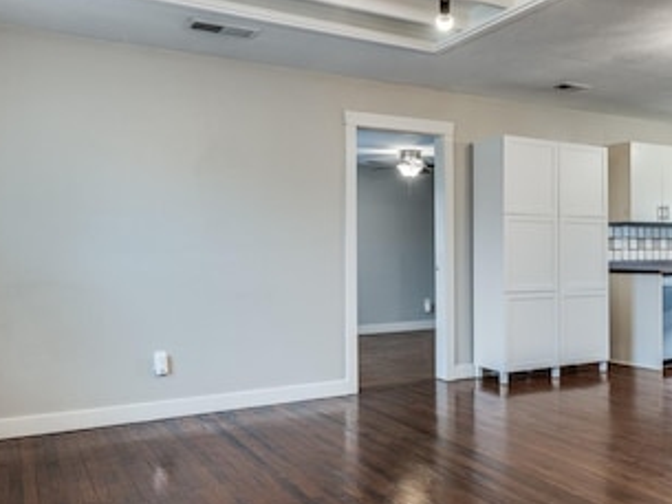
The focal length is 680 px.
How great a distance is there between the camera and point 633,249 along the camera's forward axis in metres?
6.67

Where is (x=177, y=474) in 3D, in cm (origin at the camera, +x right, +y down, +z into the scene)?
(-76, 109, 344)

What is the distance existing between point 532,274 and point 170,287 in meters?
2.77

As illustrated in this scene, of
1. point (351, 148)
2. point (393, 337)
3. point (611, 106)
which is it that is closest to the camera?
point (351, 148)

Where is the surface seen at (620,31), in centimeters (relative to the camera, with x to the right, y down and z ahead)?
(172, -133, 391)

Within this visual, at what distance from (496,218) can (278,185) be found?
1.76 metres

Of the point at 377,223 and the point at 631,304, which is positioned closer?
the point at 631,304

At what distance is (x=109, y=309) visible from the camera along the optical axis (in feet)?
14.5

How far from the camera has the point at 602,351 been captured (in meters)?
5.70

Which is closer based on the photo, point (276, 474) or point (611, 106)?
point (276, 474)

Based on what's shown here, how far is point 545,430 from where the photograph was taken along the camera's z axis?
12.9 ft

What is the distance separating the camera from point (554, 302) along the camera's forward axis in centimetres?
547

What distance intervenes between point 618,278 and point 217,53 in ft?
13.0

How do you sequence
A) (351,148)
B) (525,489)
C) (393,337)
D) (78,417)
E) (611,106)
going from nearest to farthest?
(525,489)
(78,417)
(351,148)
(611,106)
(393,337)

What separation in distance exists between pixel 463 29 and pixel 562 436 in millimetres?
2524

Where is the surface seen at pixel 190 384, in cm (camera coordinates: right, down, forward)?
(-94, 87, 463)

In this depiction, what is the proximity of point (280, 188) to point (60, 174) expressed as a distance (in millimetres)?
1395

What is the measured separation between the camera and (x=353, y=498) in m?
2.99

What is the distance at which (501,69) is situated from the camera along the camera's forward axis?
4.83 metres

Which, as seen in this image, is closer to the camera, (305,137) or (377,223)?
(305,137)

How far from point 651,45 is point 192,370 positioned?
3662 millimetres

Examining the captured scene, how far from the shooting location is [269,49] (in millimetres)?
4484

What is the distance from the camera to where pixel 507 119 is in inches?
230
